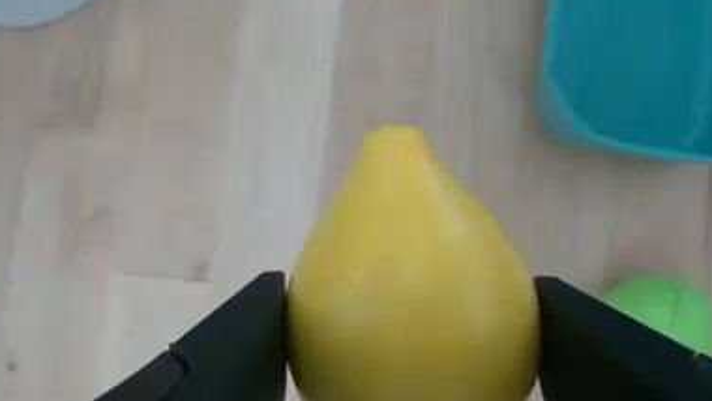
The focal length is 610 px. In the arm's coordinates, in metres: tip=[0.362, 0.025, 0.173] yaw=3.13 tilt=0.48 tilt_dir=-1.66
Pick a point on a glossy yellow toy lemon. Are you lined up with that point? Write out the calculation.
Glossy yellow toy lemon: at (411, 293)
Where the gripper would land: (424, 310)
Offset right in the picture ≈ -0.005 m
Offset up in the picture ≈ 0.003 m
Picture right, in the arm's axes = (cos(yaw), sin(yaw)) = (cos(3.13), sin(3.13)) = (-1.000, 0.012)
Picture up, in the arm's axes = (-sin(yaw), cos(yaw)) = (-0.012, -1.000)
Move = offset right · picture right + offset up · picture up = -0.005 · (-1.000, 0.012) + 0.003 · (-0.012, -1.000) = (0.005, -0.003) m
New position = tip + move = (0.362, 0.025) + (0.005, -0.003) = (0.367, 0.022) m
Distance to move = √(0.005² + (-0.003)²) = 0.006 m
Lined up (within 0.02 m)? 0.006 < 0.02, so yes
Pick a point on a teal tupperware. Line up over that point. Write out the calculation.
Teal tupperware: at (682, 51)
Where the gripper would land: (424, 310)
Offset right in the picture ≈ 0.149 m
Offset up in the picture ≈ 0.117 m
Picture right, in the arm's axes = (cos(yaw), sin(yaw)) = (cos(3.13), sin(3.13)) = (-1.000, 0.012)
Picture up, in the arm's axes = (-sin(yaw), cos(yaw)) = (-0.012, -1.000)
Move = offset right · picture right + offset up · picture up = 0.149 · (-1.000, 0.012) + 0.117 · (-0.012, -1.000) = (-0.150, -0.115) m
New position = tip + move = (0.362, 0.025) + (-0.150, -0.115) = (0.212, -0.090) m
Distance to move = √((-0.150)² + (-0.115)²) = 0.189 m
Lined up before moving (within 0.02 m)? 0.189 ≥ 0.02, so no
